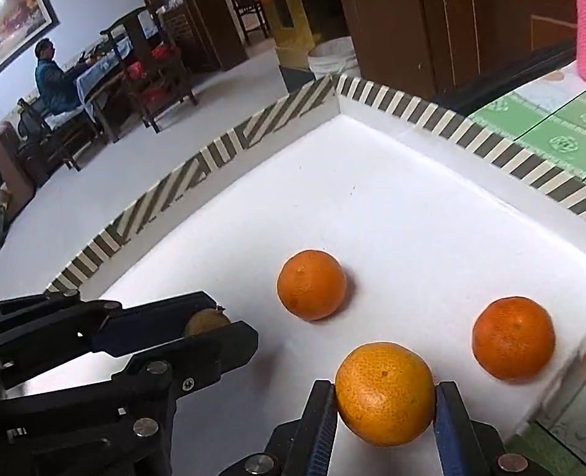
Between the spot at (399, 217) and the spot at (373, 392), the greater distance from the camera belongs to the spot at (399, 217).
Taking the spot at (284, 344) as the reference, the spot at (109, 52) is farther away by 2640 millimeters.
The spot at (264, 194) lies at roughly 238 millimeters from the camera.
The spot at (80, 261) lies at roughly 211 millimeters from the camera.
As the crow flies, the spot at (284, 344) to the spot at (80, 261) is 142 millimeters.
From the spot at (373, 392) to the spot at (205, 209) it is 180 millimeters.
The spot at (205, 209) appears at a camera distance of 248 millimeters.
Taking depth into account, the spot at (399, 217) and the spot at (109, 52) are 3553 millimeters apart.
